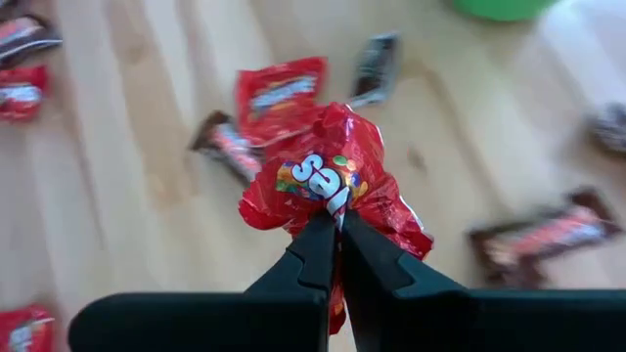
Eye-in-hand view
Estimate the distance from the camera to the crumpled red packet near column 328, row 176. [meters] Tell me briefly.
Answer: Somewhere near 0.100 metres.
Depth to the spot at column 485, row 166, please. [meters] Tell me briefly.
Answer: I'd estimate 0.248 metres.
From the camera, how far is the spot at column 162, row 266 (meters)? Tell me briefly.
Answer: 0.248 metres, roughly.
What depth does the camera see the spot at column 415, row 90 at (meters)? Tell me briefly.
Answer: 0.266 metres.
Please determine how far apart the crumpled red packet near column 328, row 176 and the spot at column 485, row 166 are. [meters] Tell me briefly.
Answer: The distance is about 0.198 metres.
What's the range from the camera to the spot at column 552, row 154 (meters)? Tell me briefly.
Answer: About 0.247 metres from the camera.
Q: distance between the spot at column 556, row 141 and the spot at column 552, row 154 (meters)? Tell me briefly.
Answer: About 0.011 metres, straight-line.
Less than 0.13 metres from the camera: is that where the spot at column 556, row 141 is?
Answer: Nope
